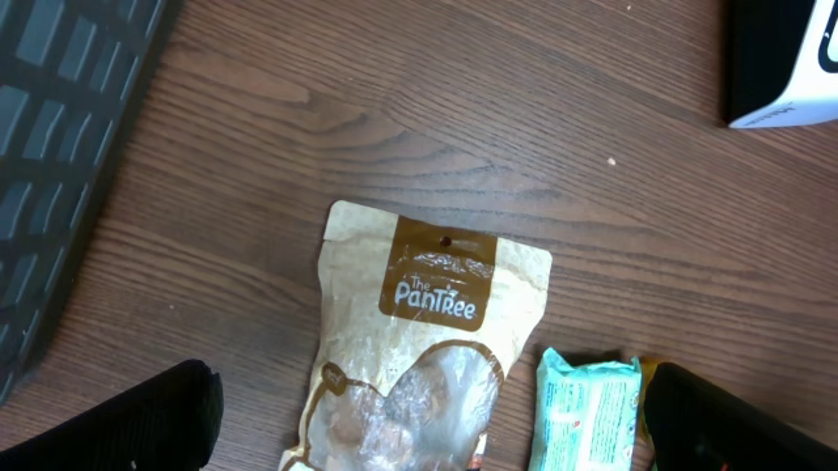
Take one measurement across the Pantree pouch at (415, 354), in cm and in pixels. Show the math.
True span ~ 12.7 cm
Endpoints: (321, 337), (507, 372)
Apparent span = sqrt((507 - 321)**2 + (372 - 337)**2) = 189 px
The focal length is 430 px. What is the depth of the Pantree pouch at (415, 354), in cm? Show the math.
Distance from the camera = focal length * true span / apparent span = 430 * 12.7 / 189 = 28.9 cm
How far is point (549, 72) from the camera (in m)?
0.30
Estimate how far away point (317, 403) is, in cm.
27.5
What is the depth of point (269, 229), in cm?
28.3
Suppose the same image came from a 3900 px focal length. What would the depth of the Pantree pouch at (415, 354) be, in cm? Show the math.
Distance from the camera = focal length * true span / apparent span = 3900 * 12.7 / 189 = 262.1 cm
